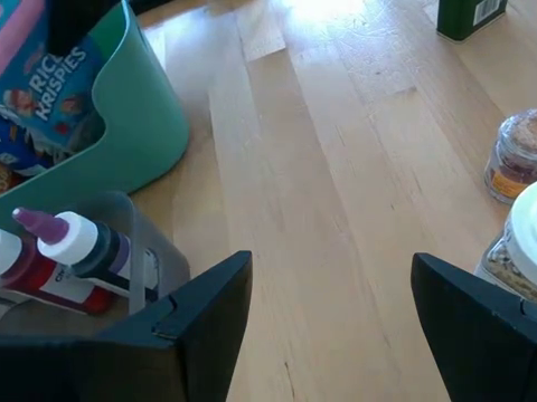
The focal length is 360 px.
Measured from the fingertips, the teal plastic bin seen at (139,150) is 0.24 metres away.
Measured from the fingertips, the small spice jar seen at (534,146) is 0.16 metres away.
